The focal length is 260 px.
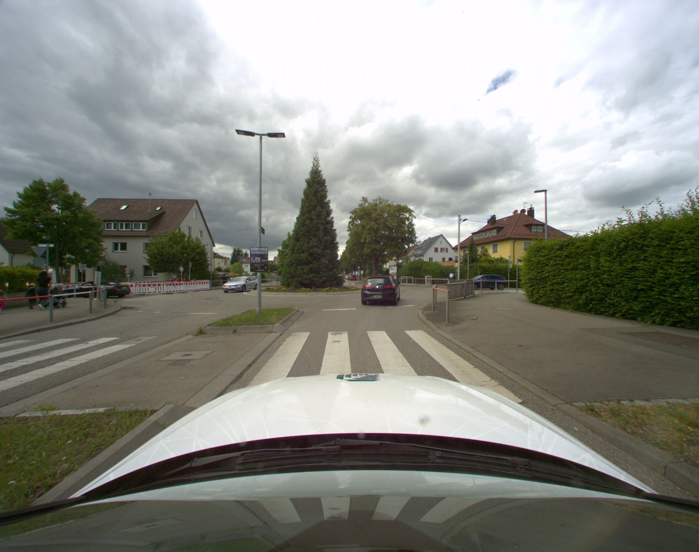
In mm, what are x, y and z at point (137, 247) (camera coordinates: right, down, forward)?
(-27983, -3430, 33750)

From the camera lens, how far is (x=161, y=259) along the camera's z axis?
2953 centimetres

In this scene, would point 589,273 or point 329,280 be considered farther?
point 329,280

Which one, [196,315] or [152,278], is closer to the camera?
[196,315]

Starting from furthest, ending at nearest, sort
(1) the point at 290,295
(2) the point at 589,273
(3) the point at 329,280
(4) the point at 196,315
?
(3) the point at 329,280 > (1) the point at 290,295 > (4) the point at 196,315 > (2) the point at 589,273

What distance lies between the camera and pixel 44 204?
1025 inches

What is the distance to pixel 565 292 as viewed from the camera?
9.52m

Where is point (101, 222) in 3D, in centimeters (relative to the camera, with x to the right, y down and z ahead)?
(-2804, -565, 2897)

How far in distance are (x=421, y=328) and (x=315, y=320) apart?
3.52 metres

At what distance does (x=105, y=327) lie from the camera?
27.0 ft

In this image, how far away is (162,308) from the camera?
13133 millimetres

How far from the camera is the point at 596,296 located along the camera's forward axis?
8129mm

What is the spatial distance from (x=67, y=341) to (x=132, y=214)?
3842 cm

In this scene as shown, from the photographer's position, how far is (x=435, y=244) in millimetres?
71324

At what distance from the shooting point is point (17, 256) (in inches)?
1366

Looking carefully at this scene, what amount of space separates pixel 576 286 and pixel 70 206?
41.8 m

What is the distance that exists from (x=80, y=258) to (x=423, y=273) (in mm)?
38968

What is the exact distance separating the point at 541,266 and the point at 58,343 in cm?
1540

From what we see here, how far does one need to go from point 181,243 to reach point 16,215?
43.8 ft

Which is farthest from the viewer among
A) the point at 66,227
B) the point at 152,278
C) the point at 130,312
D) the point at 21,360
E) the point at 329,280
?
the point at 152,278

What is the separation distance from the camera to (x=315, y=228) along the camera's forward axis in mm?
23105

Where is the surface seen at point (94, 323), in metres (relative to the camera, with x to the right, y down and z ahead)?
(-9.13, 1.68, 9.19)

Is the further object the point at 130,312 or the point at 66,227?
the point at 66,227
